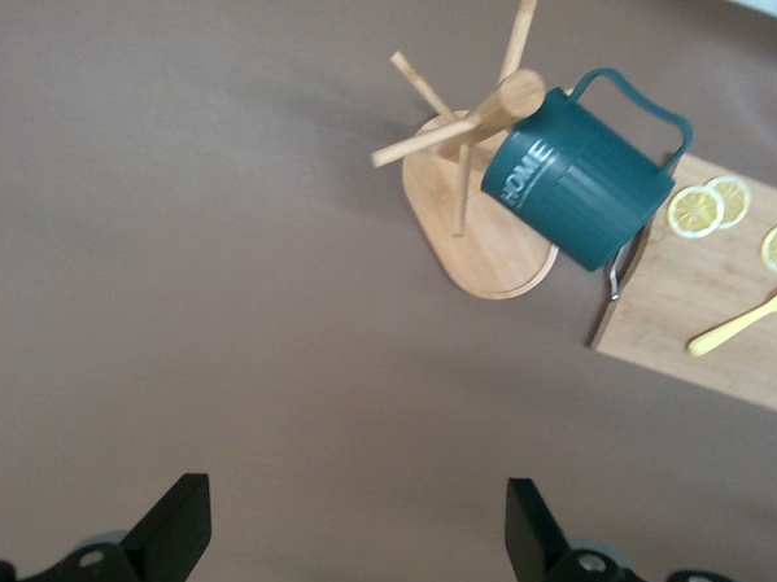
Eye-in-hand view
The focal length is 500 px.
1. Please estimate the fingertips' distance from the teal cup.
234 mm
